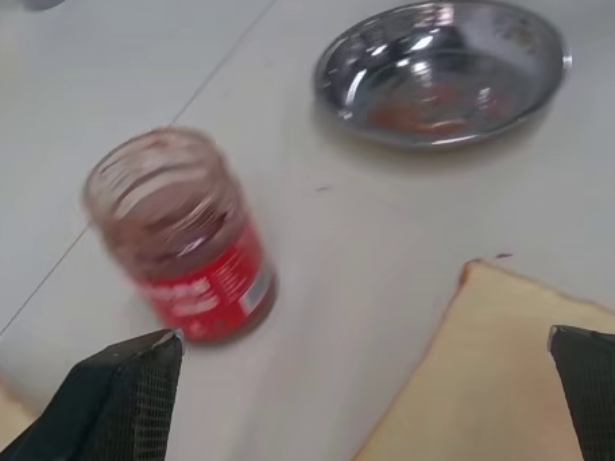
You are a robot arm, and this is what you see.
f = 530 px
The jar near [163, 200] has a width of 5.1 cm.
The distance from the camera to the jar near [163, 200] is 19.4 cm.
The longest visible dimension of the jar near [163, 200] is 8.8 cm.
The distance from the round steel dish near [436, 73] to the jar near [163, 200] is 21.2 cm.
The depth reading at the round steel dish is 32.6 cm.
